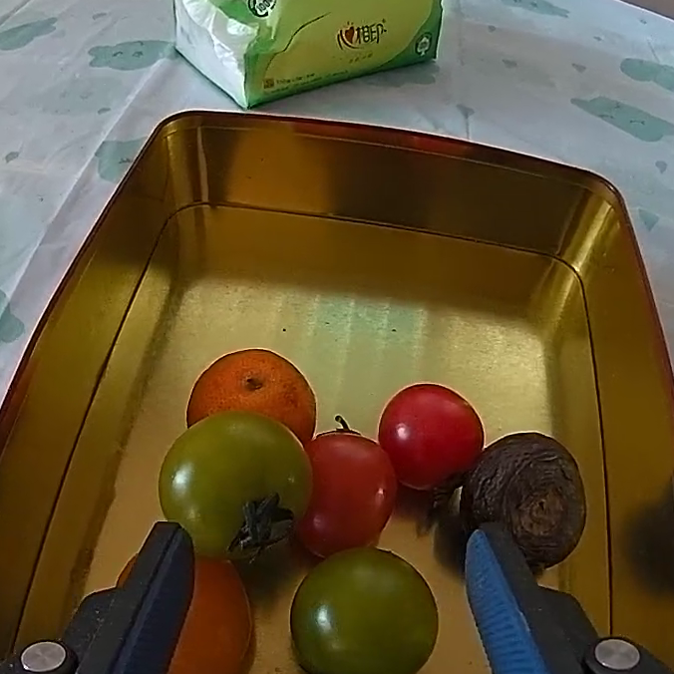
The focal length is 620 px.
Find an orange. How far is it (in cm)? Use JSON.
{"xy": [265, 382], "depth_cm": 17.2}
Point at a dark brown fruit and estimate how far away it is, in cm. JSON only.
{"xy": [525, 482], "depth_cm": 16.0}
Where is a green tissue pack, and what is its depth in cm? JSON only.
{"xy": [260, 40], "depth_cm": 27.1}
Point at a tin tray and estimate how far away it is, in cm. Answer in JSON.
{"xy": [387, 260], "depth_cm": 24.1}
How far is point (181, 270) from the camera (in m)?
0.231
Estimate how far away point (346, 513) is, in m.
0.157
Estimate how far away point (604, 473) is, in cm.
19.4
